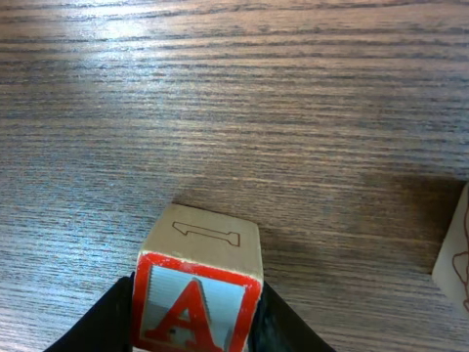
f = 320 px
How far are the pincers' tips from the baseball cube near (199, 275)? Give it in centimeters. approx. 2.2cm
